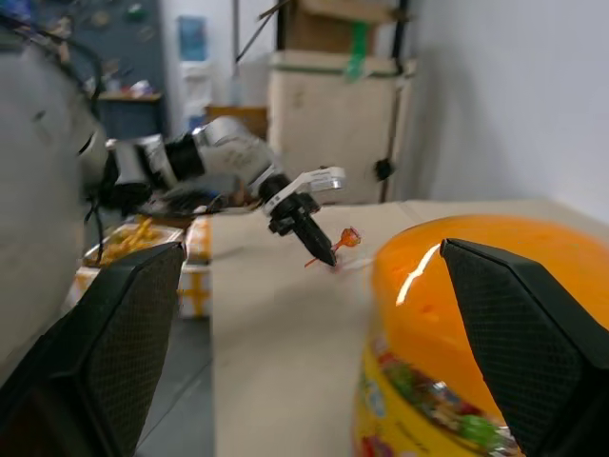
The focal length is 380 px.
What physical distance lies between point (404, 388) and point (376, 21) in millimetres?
1027

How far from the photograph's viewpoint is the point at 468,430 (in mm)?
155

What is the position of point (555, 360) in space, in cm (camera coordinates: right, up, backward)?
(4.2, -2.2, -6.1)

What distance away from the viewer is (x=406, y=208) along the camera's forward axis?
0.80 m

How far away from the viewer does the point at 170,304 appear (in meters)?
0.09

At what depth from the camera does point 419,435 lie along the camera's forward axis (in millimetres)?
172

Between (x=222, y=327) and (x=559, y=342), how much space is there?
417mm

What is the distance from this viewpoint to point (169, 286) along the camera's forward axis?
9.1 centimetres

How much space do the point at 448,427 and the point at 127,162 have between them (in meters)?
0.40

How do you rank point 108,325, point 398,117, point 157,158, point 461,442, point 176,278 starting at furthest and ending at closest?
point 398,117 > point 157,158 > point 461,442 > point 176,278 > point 108,325

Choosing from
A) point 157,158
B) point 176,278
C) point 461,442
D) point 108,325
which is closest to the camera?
point 108,325

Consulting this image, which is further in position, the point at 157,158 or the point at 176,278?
the point at 157,158

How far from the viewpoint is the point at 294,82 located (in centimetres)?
102.0

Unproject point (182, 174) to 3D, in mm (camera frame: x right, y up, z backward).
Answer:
(-141, 63, -451)

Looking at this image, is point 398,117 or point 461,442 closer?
point 461,442

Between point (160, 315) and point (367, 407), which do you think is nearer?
point (160, 315)

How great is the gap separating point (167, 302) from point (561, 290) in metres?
0.08

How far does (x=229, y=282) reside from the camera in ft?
1.73

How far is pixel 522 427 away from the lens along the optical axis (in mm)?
69

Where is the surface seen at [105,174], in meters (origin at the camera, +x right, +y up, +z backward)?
(-0.215, 0.058, -0.413)

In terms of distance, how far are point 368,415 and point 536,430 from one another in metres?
0.16

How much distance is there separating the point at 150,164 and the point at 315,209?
20.5 centimetres

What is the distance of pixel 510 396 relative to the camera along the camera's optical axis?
0.239 ft
